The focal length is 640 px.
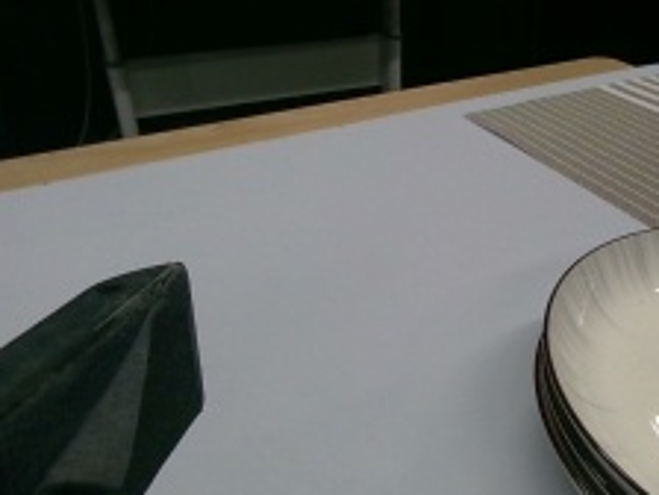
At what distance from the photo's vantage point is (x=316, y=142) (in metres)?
0.473

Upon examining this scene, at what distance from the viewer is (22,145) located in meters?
1.661

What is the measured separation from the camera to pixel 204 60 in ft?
5.667

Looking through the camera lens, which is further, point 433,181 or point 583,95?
point 583,95

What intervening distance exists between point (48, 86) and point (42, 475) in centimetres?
173.4

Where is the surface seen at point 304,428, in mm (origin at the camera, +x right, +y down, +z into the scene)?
(-9, 69, 248)

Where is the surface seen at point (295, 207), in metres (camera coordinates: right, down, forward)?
(-0.018, -0.024, 0.396)

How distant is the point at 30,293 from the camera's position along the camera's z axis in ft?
1.095

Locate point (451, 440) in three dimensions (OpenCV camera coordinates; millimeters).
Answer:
(46, 73, 237)

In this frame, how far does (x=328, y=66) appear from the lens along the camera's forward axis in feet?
6.037

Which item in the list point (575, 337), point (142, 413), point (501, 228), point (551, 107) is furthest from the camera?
point (551, 107)

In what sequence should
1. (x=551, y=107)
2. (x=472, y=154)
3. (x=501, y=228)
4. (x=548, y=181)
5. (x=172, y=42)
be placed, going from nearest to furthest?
(x=501, y=228), (x=548, y=181), (x=472, y=154), (x=551, y=107), (x=172, y=42)

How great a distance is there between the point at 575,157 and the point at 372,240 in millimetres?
178

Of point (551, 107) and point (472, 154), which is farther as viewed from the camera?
point (551, 107)

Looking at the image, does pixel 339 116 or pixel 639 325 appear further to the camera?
pixel 339 116

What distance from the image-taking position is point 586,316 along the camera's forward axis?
0.246 meters

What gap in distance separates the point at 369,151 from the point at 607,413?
0.910ft

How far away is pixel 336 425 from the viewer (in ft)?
0.813

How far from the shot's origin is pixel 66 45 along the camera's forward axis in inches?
63.30

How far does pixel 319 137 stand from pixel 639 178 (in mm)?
232

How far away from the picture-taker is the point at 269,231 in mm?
373

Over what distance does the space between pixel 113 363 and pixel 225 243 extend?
294mm

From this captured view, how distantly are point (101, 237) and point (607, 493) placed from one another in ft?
0.973
